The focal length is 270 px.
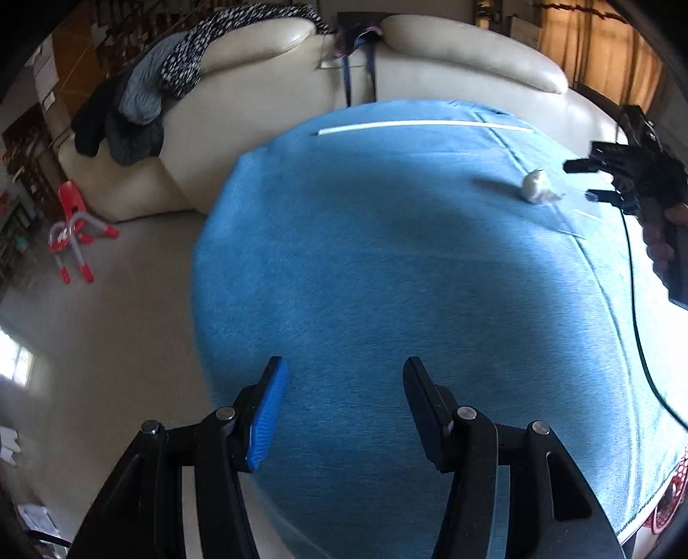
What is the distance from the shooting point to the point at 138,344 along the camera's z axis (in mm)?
827

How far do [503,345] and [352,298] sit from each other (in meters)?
0.119

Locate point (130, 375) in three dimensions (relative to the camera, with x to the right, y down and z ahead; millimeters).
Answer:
(-841, 318, 753)

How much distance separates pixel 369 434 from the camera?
13.9cm

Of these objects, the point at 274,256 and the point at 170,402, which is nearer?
the point at 274,256

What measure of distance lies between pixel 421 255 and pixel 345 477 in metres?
0.176

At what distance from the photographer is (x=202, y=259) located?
0.213 metres

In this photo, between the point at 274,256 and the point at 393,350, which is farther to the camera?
the point at 274,256

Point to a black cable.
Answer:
[631, 279]

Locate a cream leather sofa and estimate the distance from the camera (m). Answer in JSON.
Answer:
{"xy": [266, 85], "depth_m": 0.529}

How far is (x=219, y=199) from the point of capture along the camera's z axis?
0.257m

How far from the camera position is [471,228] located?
232mm

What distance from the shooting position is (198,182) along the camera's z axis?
839mm

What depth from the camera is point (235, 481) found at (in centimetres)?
5.1

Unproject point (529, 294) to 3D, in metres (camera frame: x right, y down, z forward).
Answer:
(0.163, 0.000, 0.189)

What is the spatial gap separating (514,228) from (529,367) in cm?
15.6

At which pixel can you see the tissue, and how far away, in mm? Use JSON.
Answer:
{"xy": [535, 185], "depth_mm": 239}

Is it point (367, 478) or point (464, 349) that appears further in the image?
point (464, 349)

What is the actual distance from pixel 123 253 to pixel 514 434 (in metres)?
1.700

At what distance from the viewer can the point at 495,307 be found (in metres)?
0.184
